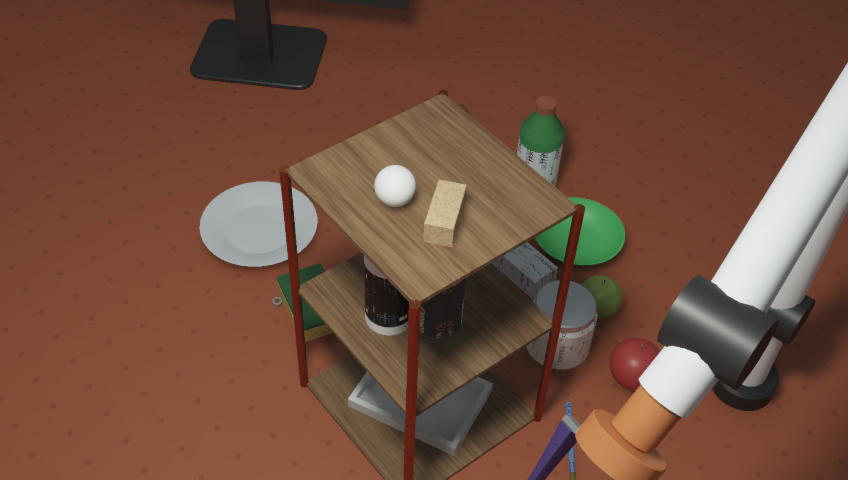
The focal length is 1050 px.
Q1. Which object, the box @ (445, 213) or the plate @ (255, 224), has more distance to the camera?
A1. plate

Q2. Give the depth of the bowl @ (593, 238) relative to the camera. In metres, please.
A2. 1.61

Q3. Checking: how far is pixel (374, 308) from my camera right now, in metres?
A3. 1.20

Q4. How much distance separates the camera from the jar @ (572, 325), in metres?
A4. 1.38

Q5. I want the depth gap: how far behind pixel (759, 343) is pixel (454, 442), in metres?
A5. 0.53

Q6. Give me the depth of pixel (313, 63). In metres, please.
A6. 1.86

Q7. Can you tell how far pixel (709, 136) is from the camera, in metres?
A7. 1.78

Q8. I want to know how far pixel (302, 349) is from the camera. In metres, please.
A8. 1.35

